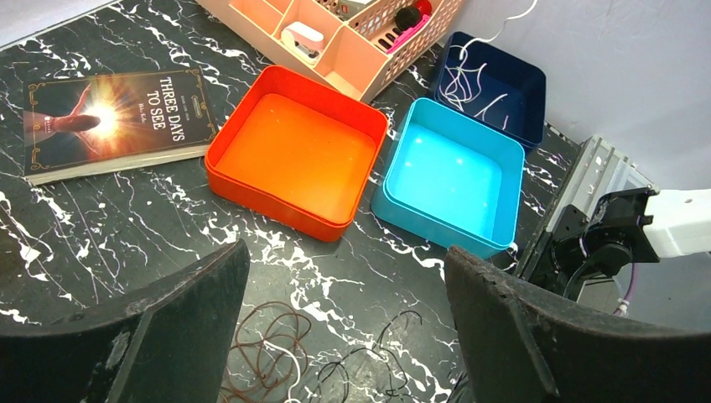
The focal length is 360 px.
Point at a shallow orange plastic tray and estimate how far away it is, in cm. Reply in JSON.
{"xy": [294, 147], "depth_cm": 50.2}
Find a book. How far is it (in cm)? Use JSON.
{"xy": [111, 122], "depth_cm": 44.2}
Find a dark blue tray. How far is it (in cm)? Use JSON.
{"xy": [511, 77], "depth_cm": 65.8}
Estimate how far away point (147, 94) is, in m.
0.473
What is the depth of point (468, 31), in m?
0.680
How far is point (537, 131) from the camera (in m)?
0.582
